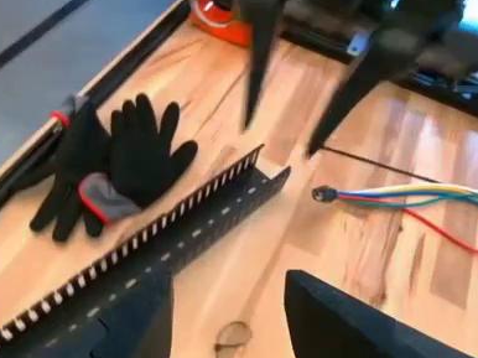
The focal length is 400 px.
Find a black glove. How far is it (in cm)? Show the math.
Position in the image: (79, 157)
Opposite edges: (38, 231), (109, 147)
Size in pixels = sqrt((109 - 38)^2 + (231 - 147)^2) = 110 px
Actual size ≈ 13.9 cm
Distance from the camera = focal length * actual size / size in pixels = 400 * 13.9 / 110 = 50.5 cm
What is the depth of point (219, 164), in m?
0.56
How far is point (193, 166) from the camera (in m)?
0.56
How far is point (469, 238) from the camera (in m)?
0.53
